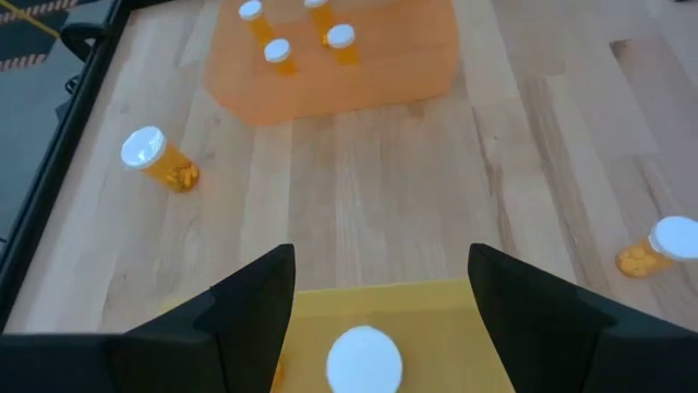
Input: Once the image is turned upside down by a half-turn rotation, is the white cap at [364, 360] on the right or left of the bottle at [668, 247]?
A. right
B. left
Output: A
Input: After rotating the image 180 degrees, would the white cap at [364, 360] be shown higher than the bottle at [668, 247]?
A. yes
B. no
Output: A
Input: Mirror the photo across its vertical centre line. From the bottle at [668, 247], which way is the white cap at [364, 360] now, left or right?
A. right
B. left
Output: A
